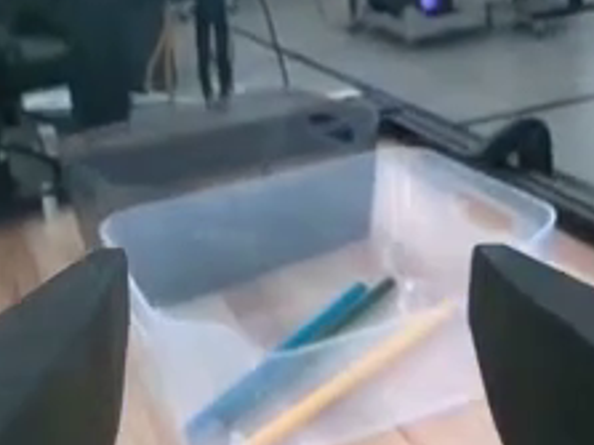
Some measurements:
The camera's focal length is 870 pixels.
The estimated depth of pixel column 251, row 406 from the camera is 373 millimetres.
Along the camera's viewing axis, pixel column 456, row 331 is 400 millimetres out.
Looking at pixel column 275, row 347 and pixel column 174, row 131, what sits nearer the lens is pixel column 275, row 347.
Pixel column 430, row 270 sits 527 millimetres from the camera.
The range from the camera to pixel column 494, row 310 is 102 millimetres.
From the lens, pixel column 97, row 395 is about 90 millimetres away.
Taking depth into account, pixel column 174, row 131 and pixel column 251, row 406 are 333 millimetres apart.
